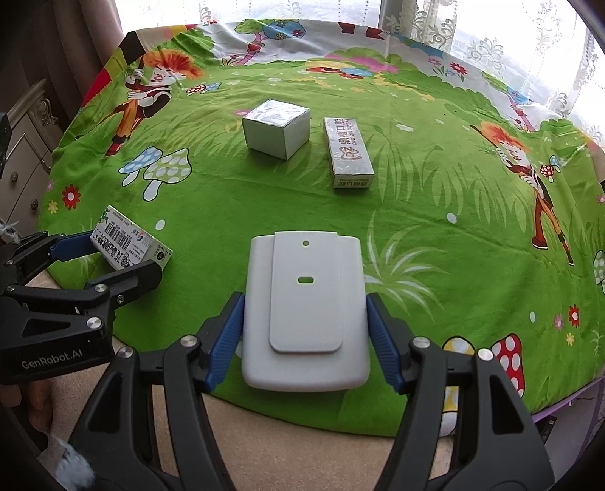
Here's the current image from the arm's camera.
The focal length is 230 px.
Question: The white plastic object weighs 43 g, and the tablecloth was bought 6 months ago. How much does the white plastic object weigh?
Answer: The white plastic object weighs 43 g.

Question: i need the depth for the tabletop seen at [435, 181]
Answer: 18.1 cm

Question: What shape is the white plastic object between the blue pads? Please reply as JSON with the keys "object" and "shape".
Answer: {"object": "white plastic object", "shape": "rounded rectangle"}

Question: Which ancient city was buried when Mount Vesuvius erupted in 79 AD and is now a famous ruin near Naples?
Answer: The city was Pompeii.

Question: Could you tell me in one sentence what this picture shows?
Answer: Black grippers with blue pads reach over a table with a bright green cartoon-print cloth, holding a white plastic object and a small box, while two more small boxes sit further back.

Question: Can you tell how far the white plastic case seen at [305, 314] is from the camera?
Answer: 10.0 cm

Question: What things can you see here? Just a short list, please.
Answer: Grippers, white plastic object, small boxes, cartoon tablecloth, lace curtains, drawers

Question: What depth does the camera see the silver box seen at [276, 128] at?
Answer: 16.3 cm

